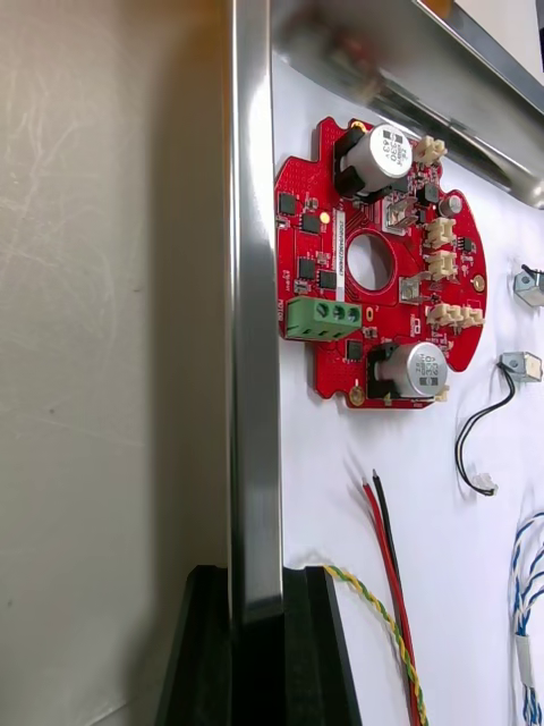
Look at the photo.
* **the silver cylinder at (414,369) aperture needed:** 2 cm
